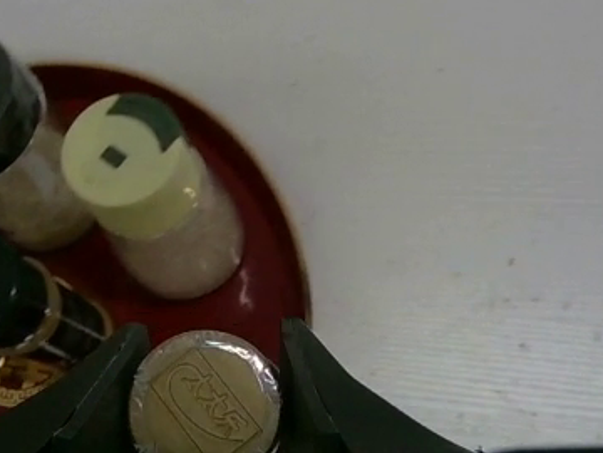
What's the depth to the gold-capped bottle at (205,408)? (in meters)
0.113 m
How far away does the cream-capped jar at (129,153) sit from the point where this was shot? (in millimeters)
237 mm
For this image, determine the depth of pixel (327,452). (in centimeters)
7.7 cm
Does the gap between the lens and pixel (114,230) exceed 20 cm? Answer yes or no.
Yes
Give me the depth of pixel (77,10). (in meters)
0.402 m
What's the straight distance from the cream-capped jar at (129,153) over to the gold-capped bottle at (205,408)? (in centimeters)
14.5 cm
